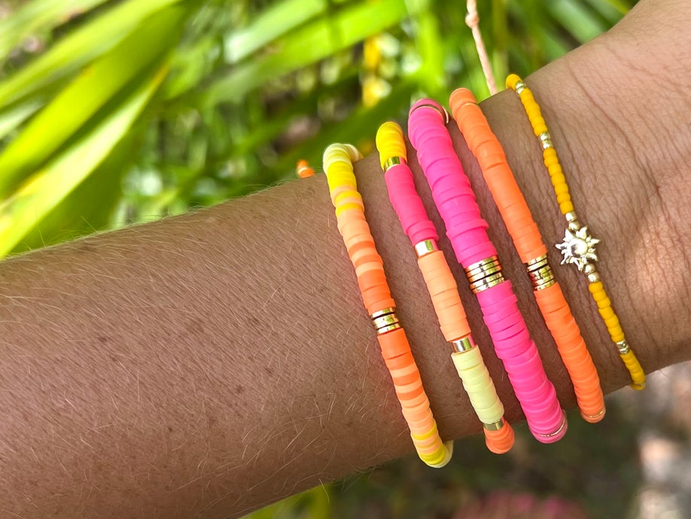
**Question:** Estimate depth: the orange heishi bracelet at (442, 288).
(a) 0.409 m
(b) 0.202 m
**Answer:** b

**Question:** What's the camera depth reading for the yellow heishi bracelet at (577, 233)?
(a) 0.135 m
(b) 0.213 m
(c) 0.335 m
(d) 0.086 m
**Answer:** b

